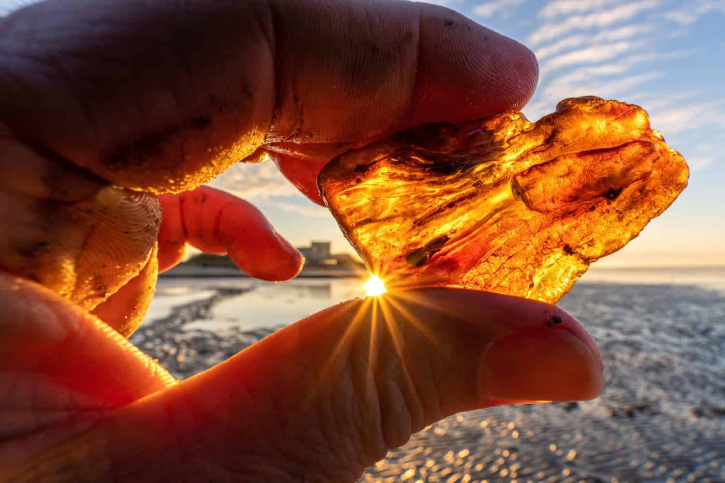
Operator: Check whether the amber stone @ (503, 198) lies at a greater depth than the spot at pixel (46, 136). Reply YES or NO.
Robot: YES
Operator: What distance separates the spot at pixel (314, 16) from the camera? I need it in m. Reply in plain English.
Robot: Looking through the camera, the spot at pixel (314, 16) is about 0.062m away.
Operator: What's the camera's distance to the spot at pixel (448, 403)? I need it in m. Reply in plain English.
Robot: The range from the camera to the spot at pixel (448, 403) is 0.065m.
Operator: Judge whether the spot at pixel (92, 351) lies more than 0.03m away from the camera. Reply YES or NO.
Robot: YES
